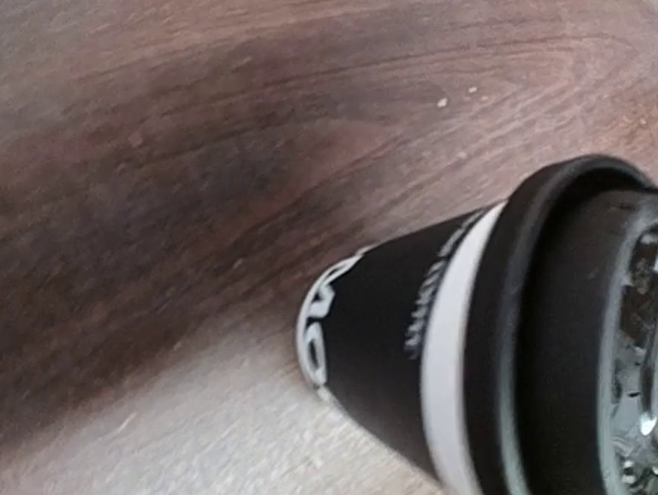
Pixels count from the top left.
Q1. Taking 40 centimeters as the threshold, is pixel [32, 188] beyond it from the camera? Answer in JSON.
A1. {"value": false}

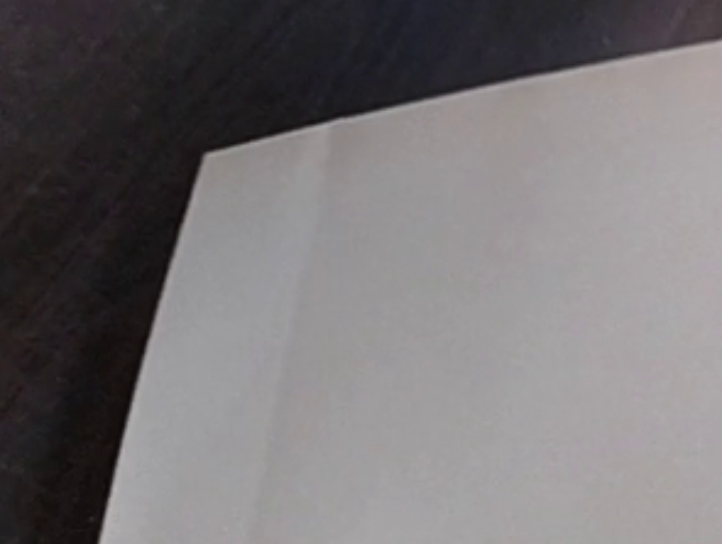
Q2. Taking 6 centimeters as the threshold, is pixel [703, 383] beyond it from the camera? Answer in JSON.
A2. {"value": true}

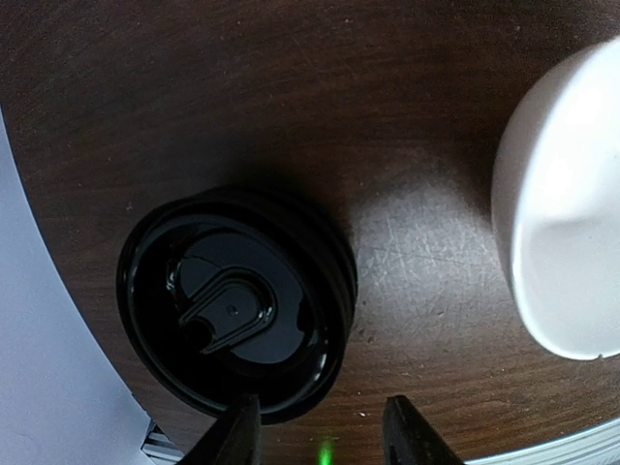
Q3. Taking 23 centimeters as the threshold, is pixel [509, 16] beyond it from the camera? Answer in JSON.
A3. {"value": false}

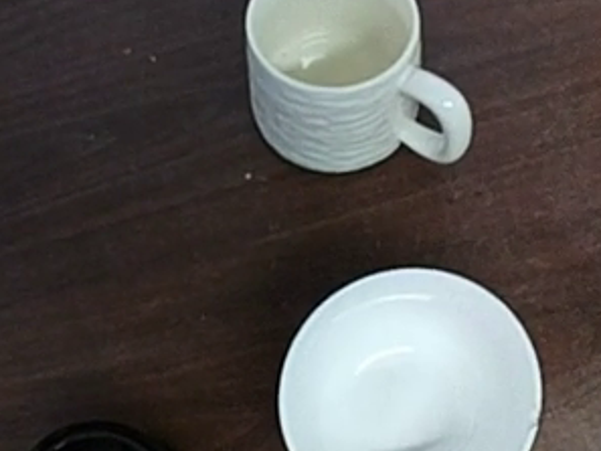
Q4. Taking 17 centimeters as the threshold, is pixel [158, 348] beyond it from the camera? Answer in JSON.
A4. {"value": true}

